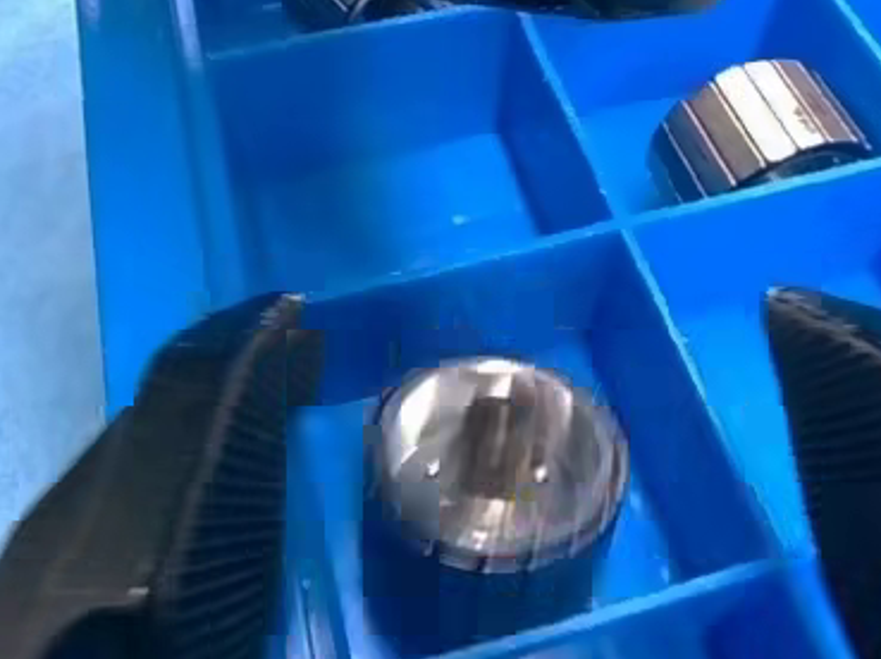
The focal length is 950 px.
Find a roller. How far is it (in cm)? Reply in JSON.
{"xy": [493, 473], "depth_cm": 12.2}
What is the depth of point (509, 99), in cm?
18.3
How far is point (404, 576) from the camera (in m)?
0.123
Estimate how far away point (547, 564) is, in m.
0.116
